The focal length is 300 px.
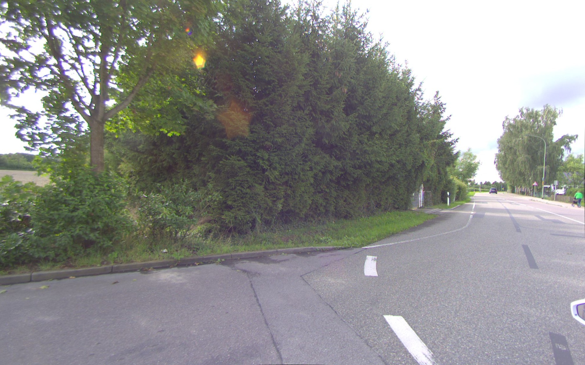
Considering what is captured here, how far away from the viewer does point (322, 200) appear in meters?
10.2

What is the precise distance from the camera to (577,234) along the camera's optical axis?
983 centimetres

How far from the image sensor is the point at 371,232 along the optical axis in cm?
911

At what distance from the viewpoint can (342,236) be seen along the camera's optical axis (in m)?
9.09

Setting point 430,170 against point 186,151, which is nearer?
point 186,151

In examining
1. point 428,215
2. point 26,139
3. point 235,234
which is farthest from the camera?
point 428,215

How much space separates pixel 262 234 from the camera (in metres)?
7.64

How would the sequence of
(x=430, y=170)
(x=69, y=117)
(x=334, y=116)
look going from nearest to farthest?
1. (x=69, y=117)
2. (x=334, y=116)
3. (x=430, y=170)

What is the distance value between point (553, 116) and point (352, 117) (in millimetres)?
76602

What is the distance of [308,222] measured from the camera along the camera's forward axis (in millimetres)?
9847

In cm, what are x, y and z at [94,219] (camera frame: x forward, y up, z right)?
(518, -57, -345)

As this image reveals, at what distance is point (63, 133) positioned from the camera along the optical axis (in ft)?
17.1

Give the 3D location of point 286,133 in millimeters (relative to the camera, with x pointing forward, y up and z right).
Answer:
(7772, 1285, -211)

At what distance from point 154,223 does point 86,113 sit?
2457 mm

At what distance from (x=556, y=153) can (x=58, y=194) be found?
83682mm

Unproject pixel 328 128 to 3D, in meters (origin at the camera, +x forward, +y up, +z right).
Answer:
(9.13, 1.64, 1.04)

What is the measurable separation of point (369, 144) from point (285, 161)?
12.1 ft

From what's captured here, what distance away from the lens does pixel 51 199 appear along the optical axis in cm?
517

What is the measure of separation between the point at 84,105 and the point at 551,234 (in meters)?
13.3

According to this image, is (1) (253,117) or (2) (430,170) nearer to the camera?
(1) (253,117)

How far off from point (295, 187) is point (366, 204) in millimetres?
6330

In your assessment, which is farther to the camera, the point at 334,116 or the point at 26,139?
the point at 334,116

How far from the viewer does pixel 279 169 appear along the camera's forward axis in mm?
7954
